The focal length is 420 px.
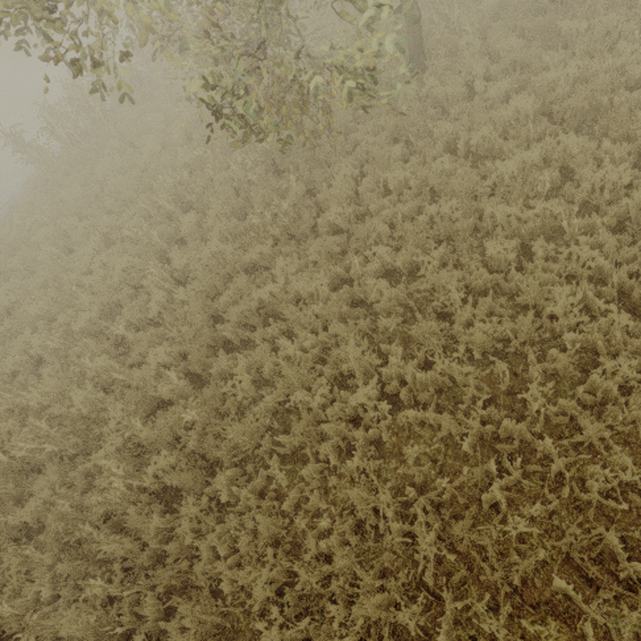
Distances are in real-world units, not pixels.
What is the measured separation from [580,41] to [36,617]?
495 inches

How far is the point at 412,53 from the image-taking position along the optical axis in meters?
8.88

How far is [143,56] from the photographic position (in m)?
16.1

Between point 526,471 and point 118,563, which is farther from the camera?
point 118,563

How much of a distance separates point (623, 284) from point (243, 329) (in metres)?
5.73

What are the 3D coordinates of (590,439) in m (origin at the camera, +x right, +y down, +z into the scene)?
(2.80, 1.22, 4.32)

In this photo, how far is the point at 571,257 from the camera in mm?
5428

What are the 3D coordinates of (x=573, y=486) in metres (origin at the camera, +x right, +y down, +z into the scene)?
(2.63, 1.71, 4.37)

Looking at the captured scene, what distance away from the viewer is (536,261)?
18.4 ft

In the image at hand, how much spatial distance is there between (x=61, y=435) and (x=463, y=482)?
6680 millimetres

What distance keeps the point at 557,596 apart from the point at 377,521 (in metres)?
1.84

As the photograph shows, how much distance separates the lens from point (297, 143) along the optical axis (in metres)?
9.69

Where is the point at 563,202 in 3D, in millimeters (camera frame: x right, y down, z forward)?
(3610, -1760, 5993)

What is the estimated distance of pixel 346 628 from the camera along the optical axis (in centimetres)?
468

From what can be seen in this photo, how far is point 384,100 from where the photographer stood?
6213mm

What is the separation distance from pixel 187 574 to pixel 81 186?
12.3m

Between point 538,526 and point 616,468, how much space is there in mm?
986

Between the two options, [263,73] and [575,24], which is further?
[575,24]

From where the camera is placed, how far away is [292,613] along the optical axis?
4.78 metres

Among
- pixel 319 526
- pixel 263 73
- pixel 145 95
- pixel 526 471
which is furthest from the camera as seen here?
pixel 145 95

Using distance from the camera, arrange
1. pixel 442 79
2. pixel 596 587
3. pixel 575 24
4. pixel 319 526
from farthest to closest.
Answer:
pixel 442 79, pixel 575 24, pixel 319 526, pixel 596 587

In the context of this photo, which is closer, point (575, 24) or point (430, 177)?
point (430, 177)

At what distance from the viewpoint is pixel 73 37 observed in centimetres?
530
